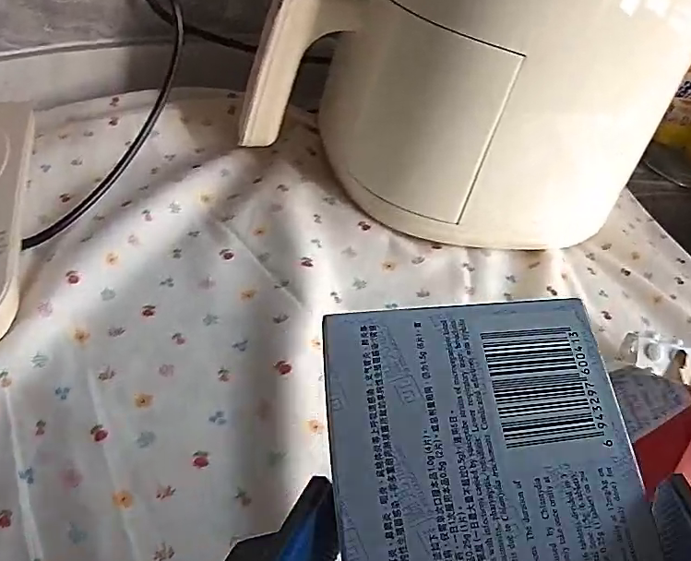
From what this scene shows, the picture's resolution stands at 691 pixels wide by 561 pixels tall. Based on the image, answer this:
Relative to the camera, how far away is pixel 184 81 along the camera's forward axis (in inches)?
17.12

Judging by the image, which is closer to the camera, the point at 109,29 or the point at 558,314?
the point at 558,314

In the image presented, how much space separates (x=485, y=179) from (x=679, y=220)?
38.4cm

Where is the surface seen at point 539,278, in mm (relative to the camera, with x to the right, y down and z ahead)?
(121, -2, 343)

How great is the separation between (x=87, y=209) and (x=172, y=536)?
0.190 meters

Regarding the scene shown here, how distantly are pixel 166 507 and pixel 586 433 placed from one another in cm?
16.2

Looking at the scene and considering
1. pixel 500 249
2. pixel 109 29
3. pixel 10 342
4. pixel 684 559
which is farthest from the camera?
pixel 109 29

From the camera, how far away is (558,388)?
11.3 cm

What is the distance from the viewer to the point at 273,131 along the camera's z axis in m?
0.361

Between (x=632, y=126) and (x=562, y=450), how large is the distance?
0.276 meters

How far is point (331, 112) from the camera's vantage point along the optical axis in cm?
37.0

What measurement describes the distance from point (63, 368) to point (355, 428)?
0.184m

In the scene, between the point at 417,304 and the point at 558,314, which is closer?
the point at 558,314

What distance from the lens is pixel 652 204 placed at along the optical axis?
52.9 cm

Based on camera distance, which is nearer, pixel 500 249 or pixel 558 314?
pixel 558 314

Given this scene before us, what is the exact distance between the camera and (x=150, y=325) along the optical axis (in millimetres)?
265

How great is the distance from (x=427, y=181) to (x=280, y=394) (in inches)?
5.80

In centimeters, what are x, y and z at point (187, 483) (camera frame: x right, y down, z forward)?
(-6.6, 7.6, 20.9)

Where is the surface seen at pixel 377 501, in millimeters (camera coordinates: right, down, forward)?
(5, 41, 100)

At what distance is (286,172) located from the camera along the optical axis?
0.363 m

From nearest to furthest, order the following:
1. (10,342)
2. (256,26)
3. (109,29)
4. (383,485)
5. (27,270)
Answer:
(383,485)
(10,342)
(27,270)
(109,29)
(256,26)

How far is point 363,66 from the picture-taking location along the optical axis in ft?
1.057

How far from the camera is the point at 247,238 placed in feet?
1.049
